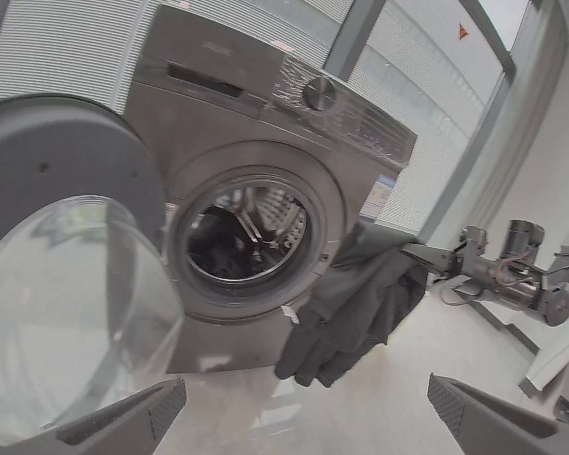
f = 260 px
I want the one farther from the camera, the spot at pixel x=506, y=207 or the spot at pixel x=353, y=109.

The spot at pixel x=506, y=207

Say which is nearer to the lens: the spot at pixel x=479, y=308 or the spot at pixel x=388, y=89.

The spot at pixel x=388, y=89

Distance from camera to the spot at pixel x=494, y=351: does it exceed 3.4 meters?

No

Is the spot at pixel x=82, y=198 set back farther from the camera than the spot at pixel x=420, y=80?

No

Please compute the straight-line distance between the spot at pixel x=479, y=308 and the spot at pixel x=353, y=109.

About 2.49 meters

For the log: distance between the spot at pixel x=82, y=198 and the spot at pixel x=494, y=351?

About 2.37 meters

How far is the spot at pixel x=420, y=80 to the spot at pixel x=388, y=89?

About 0.26 meters

